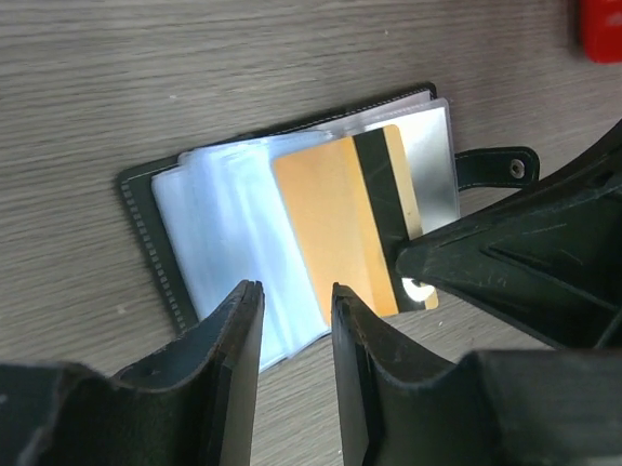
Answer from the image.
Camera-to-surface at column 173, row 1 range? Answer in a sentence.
I'd say 6.2 inches.

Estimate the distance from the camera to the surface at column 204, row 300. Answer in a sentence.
I'd estimate 6.8 inches.

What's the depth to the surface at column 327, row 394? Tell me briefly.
8.6 inches, roughly.

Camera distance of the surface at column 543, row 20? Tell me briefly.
9.9 inches or so.

